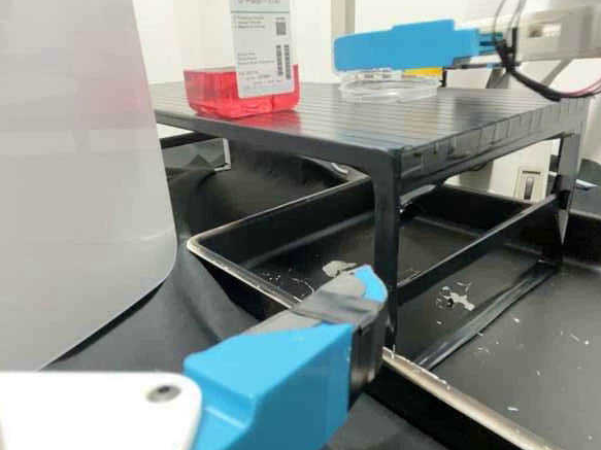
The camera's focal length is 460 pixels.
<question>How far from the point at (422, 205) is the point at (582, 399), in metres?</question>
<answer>0.293</answer>
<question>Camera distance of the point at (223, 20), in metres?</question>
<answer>0.322</answer>
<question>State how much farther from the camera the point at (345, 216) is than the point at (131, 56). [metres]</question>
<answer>0.179</answer>
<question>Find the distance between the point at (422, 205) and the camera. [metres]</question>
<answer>0.536</answer>
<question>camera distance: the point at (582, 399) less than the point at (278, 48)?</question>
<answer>yes</answer>
